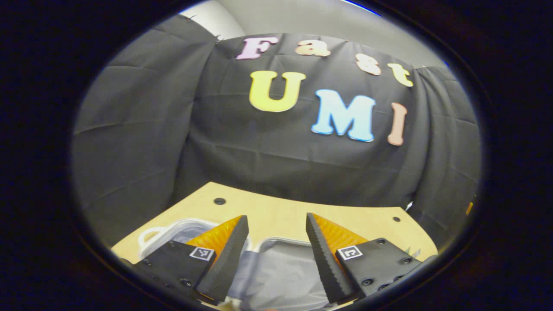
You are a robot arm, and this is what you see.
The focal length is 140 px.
Prompt: From where this photo was taken, how far away is point column 192, row 245 in millimeters?
Response: Around 65 millimeters.

Prompt: Camera-to-point column 296, row 202 range in millimeters?
Response: Point column 296, row 202 sits about 629 millimeters away.

Prompt: I need to know if point column 265, row 235 is closer than 300 millimeters to the camera. Answer yes or no.
Response: no

Prompt: Can you tell how far point column 257, row 132 is from the camera in millimeters?
Response: Somewhere near 837 millimeters.

Prompt: Distance from camera: which is greater, point column 380, row 182 or point column 203, row 133?
Response: Looks like point column 203, row 133.

